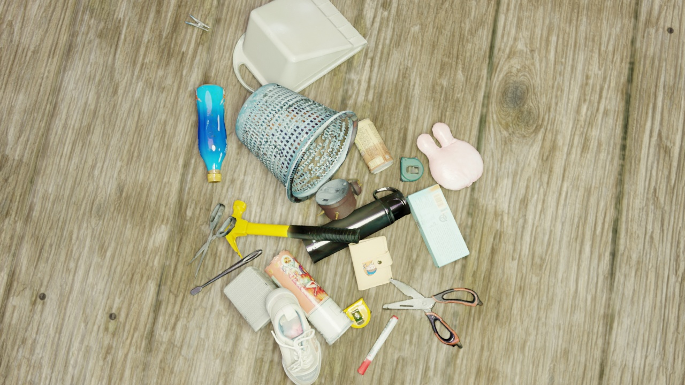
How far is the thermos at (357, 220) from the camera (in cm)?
109.3
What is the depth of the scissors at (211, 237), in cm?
107.3
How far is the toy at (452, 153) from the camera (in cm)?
111.2
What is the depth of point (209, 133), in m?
1.074
